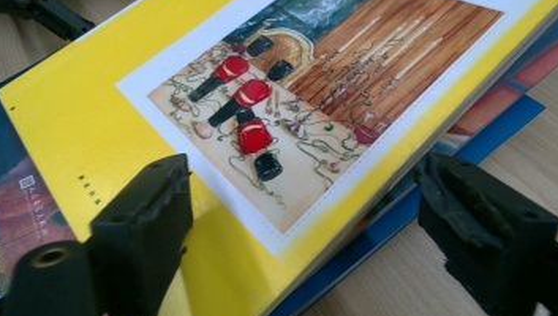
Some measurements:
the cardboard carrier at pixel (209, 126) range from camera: No cardboard carrier in view.
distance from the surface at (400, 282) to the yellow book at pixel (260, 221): 0.086 m.
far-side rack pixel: Not found.
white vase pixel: Not visible.
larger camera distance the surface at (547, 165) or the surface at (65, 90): The surface at (547, 165).
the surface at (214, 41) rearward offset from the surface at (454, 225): 0.064 m.
